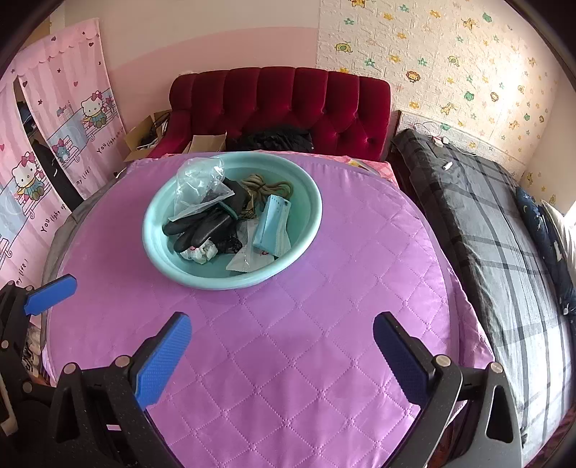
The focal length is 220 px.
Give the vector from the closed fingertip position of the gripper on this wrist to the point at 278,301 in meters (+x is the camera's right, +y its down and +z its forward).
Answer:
(-0.010, 0.040, 0.191)

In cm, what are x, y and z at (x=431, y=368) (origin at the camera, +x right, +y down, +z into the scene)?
(5.6, 4.5, 6.1)

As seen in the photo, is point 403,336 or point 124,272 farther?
point 124,272

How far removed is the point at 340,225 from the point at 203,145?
1.00m

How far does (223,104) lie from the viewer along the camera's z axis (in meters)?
0.98

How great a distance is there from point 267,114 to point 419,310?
1.12m

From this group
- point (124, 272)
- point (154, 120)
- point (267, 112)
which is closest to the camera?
point (124, 272)

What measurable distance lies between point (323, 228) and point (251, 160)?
18.2 cm

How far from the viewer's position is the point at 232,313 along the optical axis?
311 mm

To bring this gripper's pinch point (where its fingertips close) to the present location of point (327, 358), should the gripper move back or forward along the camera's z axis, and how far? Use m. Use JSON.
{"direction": "forward", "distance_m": 0.138}

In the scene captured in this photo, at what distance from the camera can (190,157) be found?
0.53m

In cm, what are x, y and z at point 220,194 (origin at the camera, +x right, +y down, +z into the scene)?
(-9.3, -8.1, 31.0)

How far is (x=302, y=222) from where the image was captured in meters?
0.33

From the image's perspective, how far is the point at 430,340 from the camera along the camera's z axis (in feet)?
0.87

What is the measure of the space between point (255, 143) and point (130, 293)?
0.88m

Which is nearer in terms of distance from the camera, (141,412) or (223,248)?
(141,412)

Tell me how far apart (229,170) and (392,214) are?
0.33 m

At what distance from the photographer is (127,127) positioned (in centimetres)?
118.9

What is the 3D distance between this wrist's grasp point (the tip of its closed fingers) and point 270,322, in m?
0.19

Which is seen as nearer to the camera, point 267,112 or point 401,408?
point 401,408

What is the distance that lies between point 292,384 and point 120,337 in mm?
287

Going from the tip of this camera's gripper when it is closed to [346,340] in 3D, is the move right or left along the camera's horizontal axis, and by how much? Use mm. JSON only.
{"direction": "right", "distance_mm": 85}

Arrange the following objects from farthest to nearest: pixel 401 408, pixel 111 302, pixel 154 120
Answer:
pixel 154 120 → pixel 111 302 → pixel 401 408

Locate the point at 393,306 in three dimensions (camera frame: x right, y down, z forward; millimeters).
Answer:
(168, 86, 302)

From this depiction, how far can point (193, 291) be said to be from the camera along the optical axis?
329 mm

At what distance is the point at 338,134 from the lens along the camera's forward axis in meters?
1.05

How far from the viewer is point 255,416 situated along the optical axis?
0.23m
